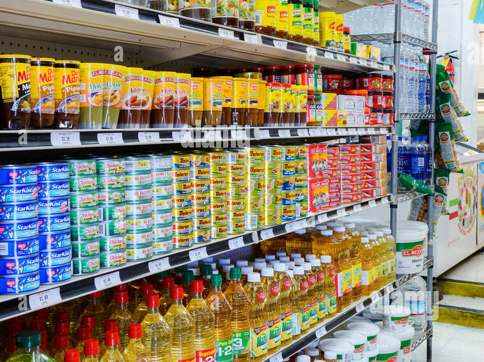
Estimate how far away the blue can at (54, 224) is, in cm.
168.7
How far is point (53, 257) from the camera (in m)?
1.673
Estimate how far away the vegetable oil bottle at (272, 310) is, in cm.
265.8
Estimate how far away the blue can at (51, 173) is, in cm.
168.0
